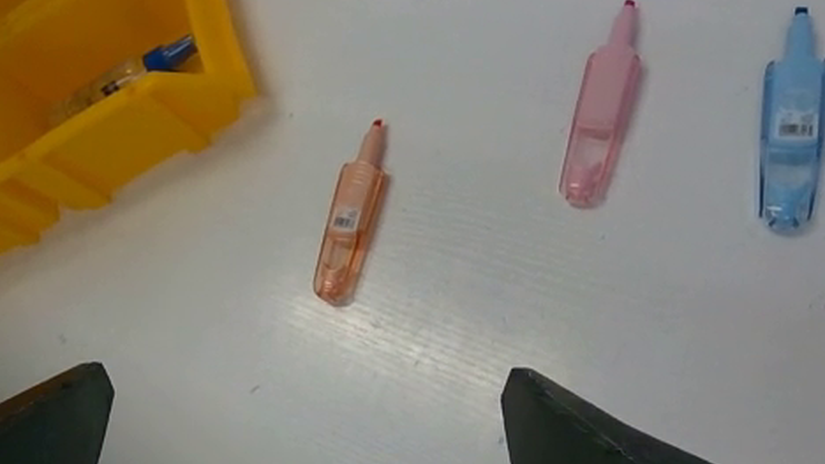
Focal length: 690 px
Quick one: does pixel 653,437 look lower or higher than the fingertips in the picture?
lower
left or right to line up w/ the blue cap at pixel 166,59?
left
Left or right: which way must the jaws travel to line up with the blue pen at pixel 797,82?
right
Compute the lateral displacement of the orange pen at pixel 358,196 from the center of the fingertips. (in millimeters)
right by 21 mm
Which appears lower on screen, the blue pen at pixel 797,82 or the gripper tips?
the gripper tips
